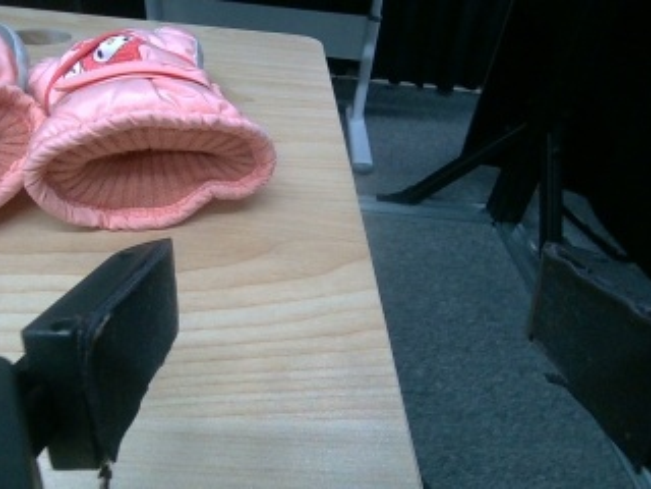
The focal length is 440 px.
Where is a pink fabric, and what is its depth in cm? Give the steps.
Pixel: (149, 147)
Endpoints: (25, 172), (222, 96)
Size in the image = √((222 − 25)² + (172 − 96)²) = 211 px
Actual size ≈ 7.9 cm
Depth = focal length × actual size ÷ size in the image = 440 × 7.9 ÷ 211 = 16.5 cm
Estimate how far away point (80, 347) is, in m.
0.06
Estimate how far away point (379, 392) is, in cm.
14.5
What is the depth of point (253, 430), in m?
0.13
